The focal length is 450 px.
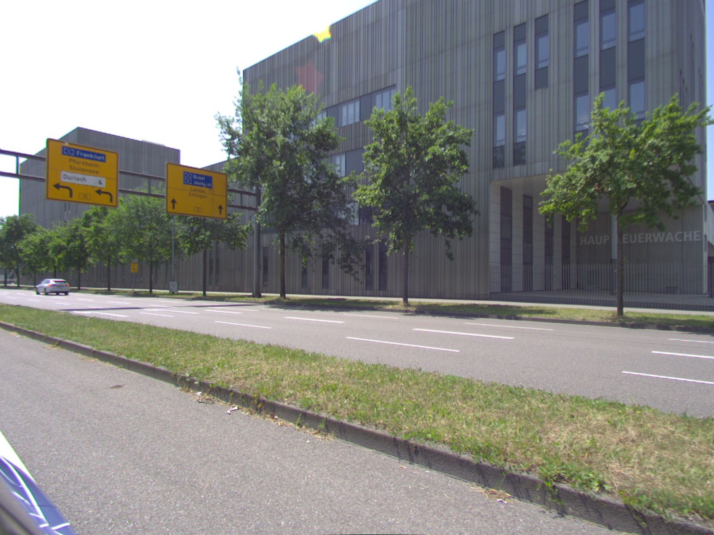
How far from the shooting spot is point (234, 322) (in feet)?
50.6

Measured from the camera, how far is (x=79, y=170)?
77.4ft

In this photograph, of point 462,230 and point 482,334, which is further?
point 462,230

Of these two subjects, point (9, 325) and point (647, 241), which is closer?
point (9, 325)

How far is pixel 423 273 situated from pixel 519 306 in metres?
9.09

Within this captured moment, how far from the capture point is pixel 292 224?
30775 millimetres

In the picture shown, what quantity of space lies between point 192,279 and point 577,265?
4051cm

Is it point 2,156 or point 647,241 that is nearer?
point 2,156

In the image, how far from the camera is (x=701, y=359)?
794cm

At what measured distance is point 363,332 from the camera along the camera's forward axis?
12.2 m

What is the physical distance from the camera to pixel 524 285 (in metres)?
25.2

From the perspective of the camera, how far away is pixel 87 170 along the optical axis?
2384cm

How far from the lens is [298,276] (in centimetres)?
3877

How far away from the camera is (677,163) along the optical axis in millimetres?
14414

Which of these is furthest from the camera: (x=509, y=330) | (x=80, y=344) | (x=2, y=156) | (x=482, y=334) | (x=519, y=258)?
(x=519, y=258)

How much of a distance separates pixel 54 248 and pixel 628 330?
60.7 meters

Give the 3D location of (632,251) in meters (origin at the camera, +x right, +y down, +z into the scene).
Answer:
(23.63, -1.30, 37.07)

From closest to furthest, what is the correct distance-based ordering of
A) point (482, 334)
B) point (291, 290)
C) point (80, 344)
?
point (80, 344) < point (482, 334) < point (291, 290)

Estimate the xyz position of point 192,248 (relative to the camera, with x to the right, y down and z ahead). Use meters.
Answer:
(-13.04, -1.45, 36.02)

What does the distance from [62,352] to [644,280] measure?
4063 cm

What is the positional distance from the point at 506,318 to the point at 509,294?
40.2 feet

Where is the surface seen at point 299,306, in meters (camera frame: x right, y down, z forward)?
(-3.29, 2.18, 26.12)

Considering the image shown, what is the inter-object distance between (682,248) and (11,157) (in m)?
44.6
